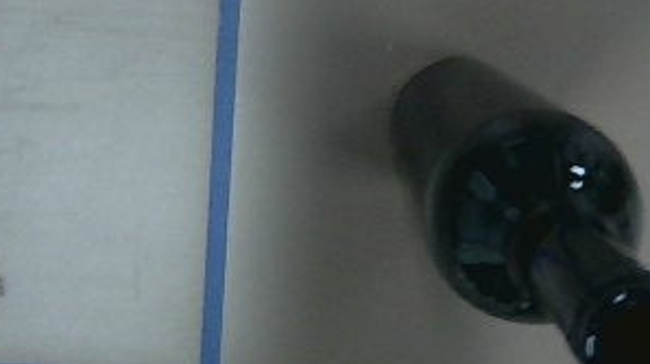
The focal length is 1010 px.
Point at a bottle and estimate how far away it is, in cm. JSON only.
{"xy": [524, 192], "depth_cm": 31.3}
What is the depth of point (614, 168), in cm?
32.7
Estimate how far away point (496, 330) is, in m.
0.500
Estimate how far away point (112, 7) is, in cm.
46.5
